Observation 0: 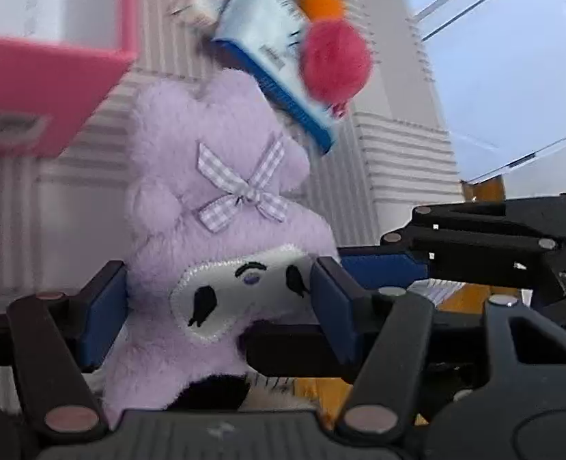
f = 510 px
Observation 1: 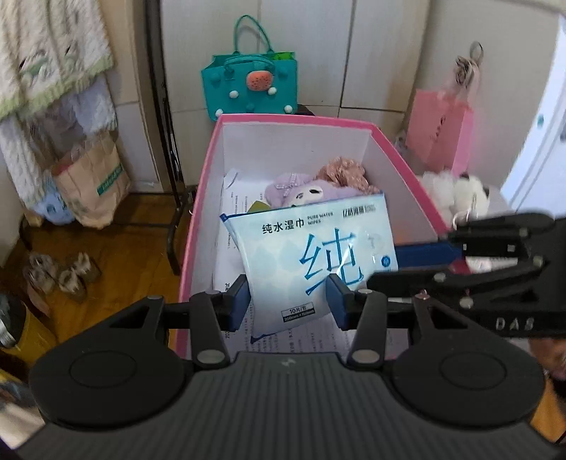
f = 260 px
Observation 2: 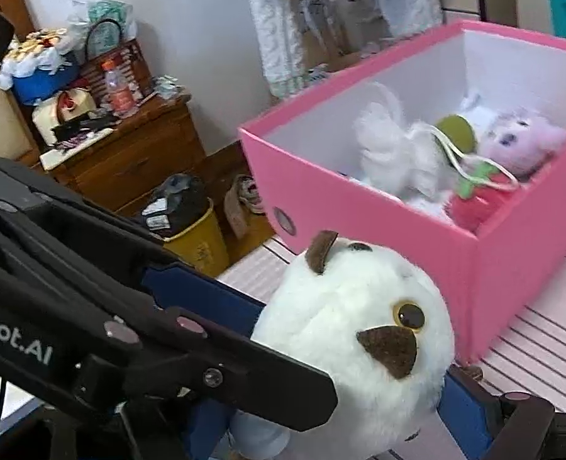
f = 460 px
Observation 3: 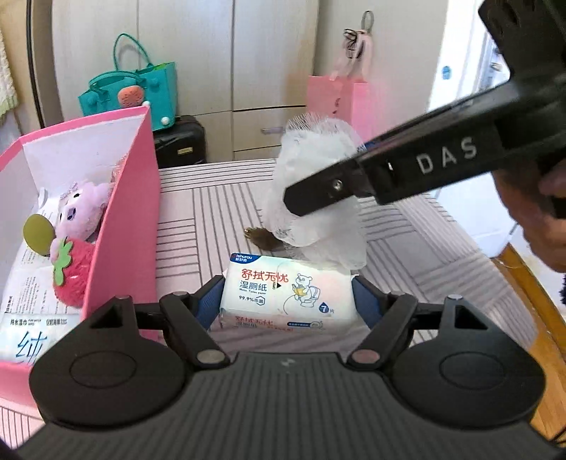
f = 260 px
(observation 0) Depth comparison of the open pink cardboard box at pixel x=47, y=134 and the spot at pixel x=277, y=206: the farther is the open pink cardboard box at pixel x=47, y=134.
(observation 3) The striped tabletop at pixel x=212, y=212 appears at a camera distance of 29.5 centimetres.
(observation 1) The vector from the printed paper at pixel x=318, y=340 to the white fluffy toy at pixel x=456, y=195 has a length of 29.4 centimetres.
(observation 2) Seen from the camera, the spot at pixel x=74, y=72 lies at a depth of 129.0 centimetres.
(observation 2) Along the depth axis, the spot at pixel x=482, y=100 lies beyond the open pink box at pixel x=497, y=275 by 25.2 centimetres.
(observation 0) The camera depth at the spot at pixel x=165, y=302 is 14.5 centimetres.
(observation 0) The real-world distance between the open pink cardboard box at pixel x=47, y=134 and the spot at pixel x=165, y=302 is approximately 11.9 centimetres.
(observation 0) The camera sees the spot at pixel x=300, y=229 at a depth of 15.9 centimetres.
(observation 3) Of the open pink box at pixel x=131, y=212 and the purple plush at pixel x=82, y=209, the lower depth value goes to the open pink box.
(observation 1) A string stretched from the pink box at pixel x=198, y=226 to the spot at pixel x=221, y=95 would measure 70.5 centimetres.
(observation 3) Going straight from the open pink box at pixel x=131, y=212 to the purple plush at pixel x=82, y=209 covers 10.8 centimetres.
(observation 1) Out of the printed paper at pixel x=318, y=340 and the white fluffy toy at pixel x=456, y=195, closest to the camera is the printed paper.
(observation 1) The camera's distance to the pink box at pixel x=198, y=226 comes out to 18.6 centimetres.
